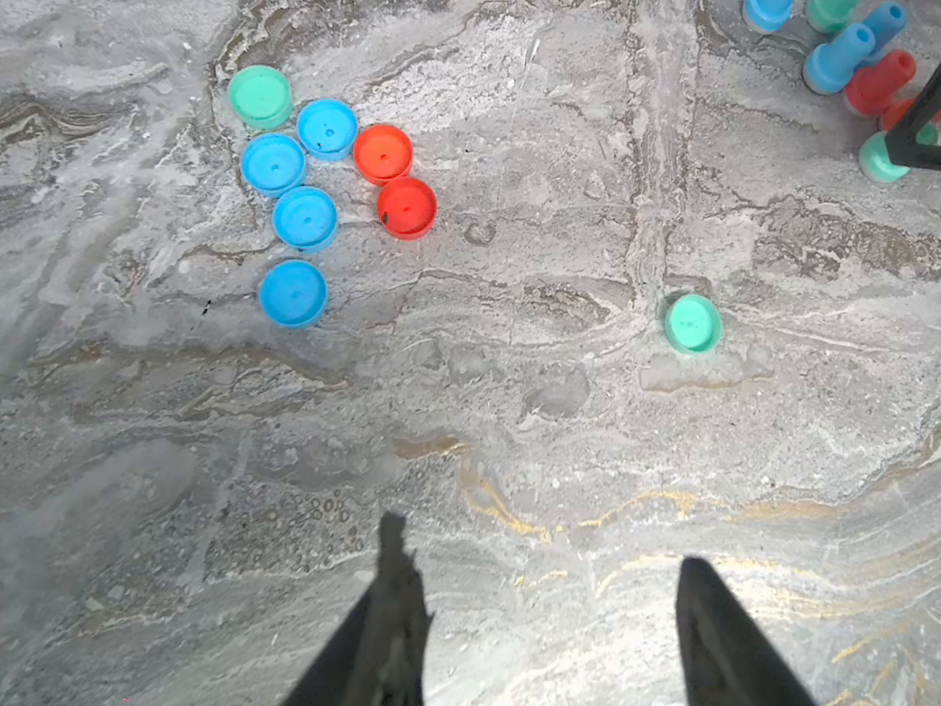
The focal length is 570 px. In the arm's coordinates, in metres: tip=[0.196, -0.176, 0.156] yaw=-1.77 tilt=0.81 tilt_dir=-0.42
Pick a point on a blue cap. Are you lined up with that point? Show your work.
Blue cap: at (293, 293)
Going straight down, the gripper lands at: (470, 519)
Offset right in the picture ≈ -0.076 m
Offset up in the picture ≈ 0.085 m
Picture right, in the arm's axes = (cos(yaw), sin(yaw)) = (cos(-1.77), sin(-1.77)) = (-0.198, -0.980)
Picture up, in the arm's axes = (-sin(yaw), cos(yaw)) = (0.980, -0.198)
Move = offset right × picture right + offset up × picture up = -0.076 × (-0.198, -0.980) + 0.085 × (0.980, -0.198) = (0.098, 0.058) m
Goal = tip + move = (0.196, -0.176) + (0.098, 0.058) = (0.294, -0.118) m
Distance to move = √(0.098² + 0.058²) = 0.114 m
Lined up (within 0.02 m)? 0.114 ≥ 0.02, so no
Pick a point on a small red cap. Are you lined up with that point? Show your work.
Small red cap: at (406, 204)
Going straight down, the gripper lands at: (470, 519)
Offset right in the picture ≈ -0.033 m
Offset up in the picture ≈ 0.124 m
Picture right, in the arm's axes = (cos(yaw), sin(yaw)) = (cos(-1.77), sin(-1.77)) = (-0.198, -0.980)
Picture up, in the arm's axes = (-sin(yaw), cos(yaw)) = (0.980, -0.198)
Move = offset right × picture right + offset up × picture up = -0.033 × (-0.198, -0.980) + 0.124 × (0.980, -0.198) = (0.128, 0.008) m
Goal = tip + move = (0.196, -0.176) + (0.128, 0.008) = (0.324, -0.168) m
Distance to move = √(0.128² + 0.008²) = 0.128 m
Lined up (within 0.02 m)? 0.128 ≥ 0.02, so no
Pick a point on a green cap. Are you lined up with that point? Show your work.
Green cap: at (259, 88)
Going straight down, the gripper lands at: (470, 519)
Offset right in the picture ≈ -0.101 m
Offset up in the picture ≈ 0.172 m
Picture right, in the arm's axes = (cos(yaw), sin(yaw)) = (cos(-1.77), sin(-1.77)) = (-0.198, -0.980)
Picture up, in the arm's axes = (-sin(yaw), cos(yaw)) = (0.980, -0.198)
Move = offset right × picture right + offset up × picture up = -0.101 × (-0.198, -0.980) + 0.172 × (0.980, -0.198) = (0.189, 0.065) m
Goal = tip + move = (0.196, -0.176) + (0.189, 0.065) = (0.385, -0.111) m
Distance to move = √(0.189² + 0.065²) = 0.200 m
Lined up (within 0.02 m)? 0.200 ≥ 0.02, so no
